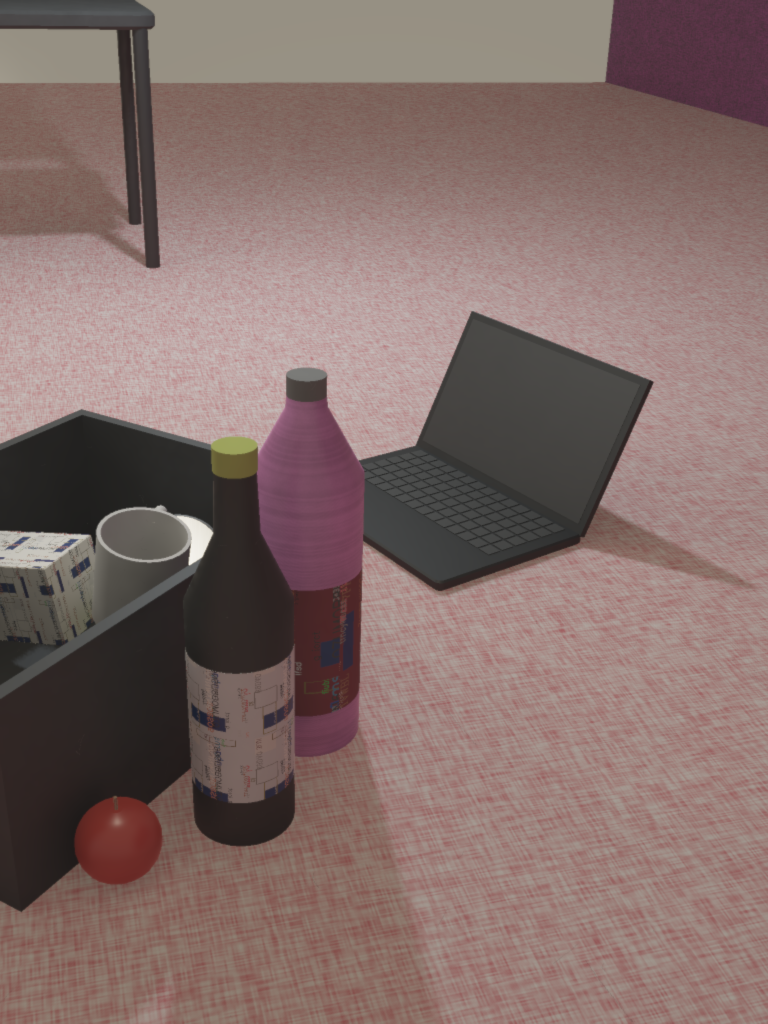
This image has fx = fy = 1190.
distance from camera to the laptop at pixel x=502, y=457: 1.42 meters
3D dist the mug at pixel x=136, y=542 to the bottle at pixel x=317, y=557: 0.19 meters
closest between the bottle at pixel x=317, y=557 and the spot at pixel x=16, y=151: The bottle at pixel x=317, y=557
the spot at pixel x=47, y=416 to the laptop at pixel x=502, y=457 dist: 0.63 meters
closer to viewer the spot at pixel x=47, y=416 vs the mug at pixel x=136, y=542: The mug at pixel x=136, y=542
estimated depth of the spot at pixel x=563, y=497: 1.34 meters
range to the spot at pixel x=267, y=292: 2.19 meters
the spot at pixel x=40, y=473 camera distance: 1.13 meters
